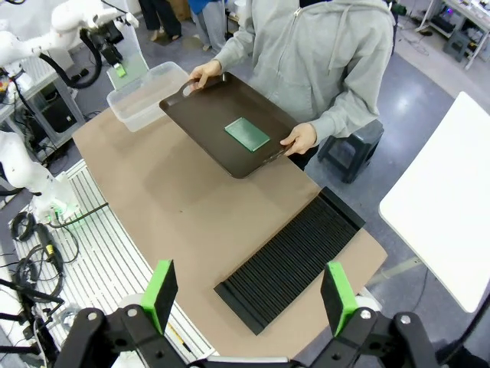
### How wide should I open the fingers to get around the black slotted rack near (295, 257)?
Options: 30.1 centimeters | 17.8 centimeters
17.8 centimeters

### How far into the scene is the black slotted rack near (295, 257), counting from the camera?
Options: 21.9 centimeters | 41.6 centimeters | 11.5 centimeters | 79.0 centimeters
79.0 centimeters

